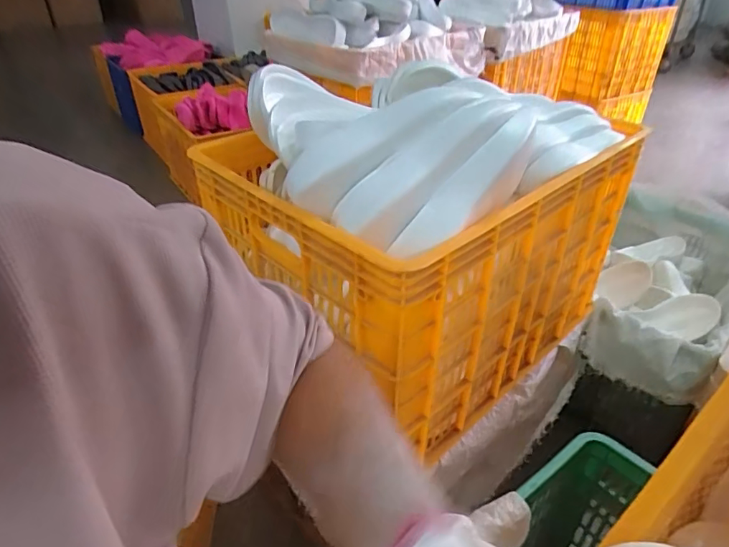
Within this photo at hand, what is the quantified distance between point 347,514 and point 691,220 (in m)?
1.712

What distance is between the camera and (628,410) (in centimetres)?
125.1

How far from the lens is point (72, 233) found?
0.172 metres

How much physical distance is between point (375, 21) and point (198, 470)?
5.592 ft

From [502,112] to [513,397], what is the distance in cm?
50.9

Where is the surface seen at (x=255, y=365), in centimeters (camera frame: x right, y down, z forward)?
(-5.3, 4.4, 24.3)

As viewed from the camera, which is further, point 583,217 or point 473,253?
point 583,217

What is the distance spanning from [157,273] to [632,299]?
1.310 meters

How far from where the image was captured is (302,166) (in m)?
0.630

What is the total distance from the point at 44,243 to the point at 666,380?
1166 mm

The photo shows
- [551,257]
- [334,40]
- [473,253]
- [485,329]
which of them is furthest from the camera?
[334,40]

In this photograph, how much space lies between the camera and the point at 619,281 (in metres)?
1.277

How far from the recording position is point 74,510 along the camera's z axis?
17.2 centimetres

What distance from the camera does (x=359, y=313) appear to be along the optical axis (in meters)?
0.582

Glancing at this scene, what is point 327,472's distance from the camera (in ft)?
0.999

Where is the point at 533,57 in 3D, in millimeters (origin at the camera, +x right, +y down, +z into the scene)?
(835, -1068, 2409)

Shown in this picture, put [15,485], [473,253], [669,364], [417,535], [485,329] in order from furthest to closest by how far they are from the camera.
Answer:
[669,364] > [485,329] > [473,253] > [417,535] > [15,485]

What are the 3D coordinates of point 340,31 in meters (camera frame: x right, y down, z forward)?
(-0.074, -0.749, 1.527)

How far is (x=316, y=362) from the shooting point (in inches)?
13.40

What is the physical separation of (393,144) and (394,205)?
82mm

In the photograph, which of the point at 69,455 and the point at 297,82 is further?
the point at 297,82

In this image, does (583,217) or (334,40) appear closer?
(583,217)

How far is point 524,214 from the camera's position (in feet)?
2.089
